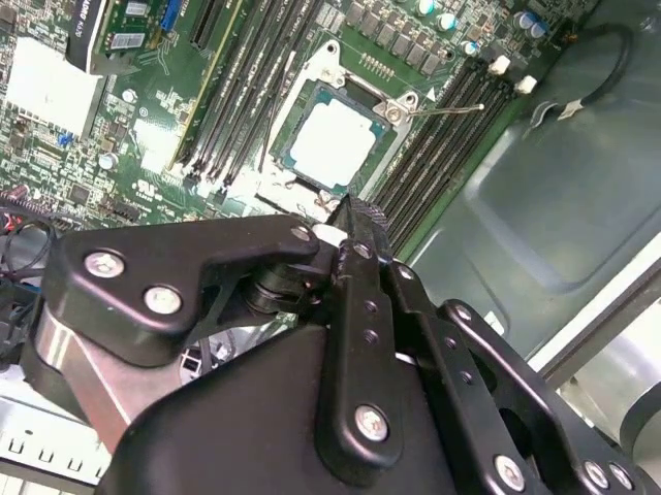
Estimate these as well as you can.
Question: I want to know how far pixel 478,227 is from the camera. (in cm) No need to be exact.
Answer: approx. 25 cm

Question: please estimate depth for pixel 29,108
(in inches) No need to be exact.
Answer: approx. 10 in

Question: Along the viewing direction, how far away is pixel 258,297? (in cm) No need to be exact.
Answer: approx. 11 cm

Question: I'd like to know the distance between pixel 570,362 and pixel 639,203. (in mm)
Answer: approx. 67 mm

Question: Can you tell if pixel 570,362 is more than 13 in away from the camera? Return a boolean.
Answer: false

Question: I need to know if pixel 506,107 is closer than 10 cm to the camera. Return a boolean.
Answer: false

